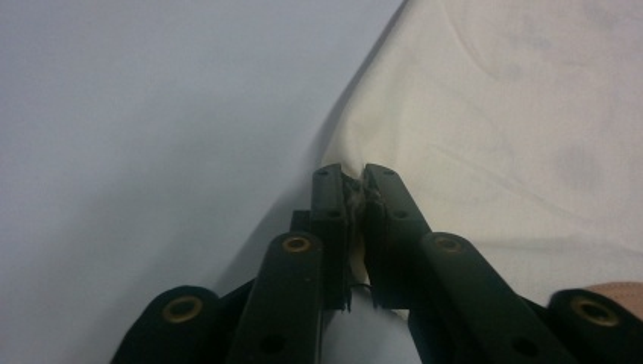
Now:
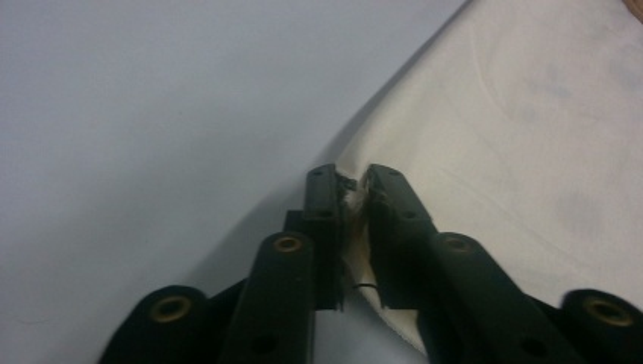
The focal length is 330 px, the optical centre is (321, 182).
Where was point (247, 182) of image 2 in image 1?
[35, 35]
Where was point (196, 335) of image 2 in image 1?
on the gripper
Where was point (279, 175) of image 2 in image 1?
[71, 27]
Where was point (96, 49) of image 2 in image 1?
out of view
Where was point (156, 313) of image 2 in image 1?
on the gripper
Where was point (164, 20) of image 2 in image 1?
out of view
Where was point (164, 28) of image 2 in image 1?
out of view
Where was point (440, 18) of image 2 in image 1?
out of view
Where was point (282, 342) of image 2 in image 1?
on the gripper
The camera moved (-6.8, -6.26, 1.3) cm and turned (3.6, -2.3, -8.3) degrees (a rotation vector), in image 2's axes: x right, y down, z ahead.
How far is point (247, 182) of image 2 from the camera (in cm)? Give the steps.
Match in image 1: (35, 35)
Lens distortion: small
Without the rotation = (35, 35) rotated by (-3.6, 2.3, 8.3) degrees = (86, 27)
Shift in x = 86 - 247 = -161 px
Pixels from centre = 86 - 321 = -235 px
Depth = (focal length * move right - pixels from centre * move ahead) / shift = (330 * (-6.8) - (-235) * 1.3) / (-161) = (-2244 - (-305.5)) / (-161) = -1938.5 / (-161) = 12.0 cm
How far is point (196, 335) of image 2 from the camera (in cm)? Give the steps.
Match in image 1: it moves with the camera, so can't triangulate
Depth ≈ 5.5 cm
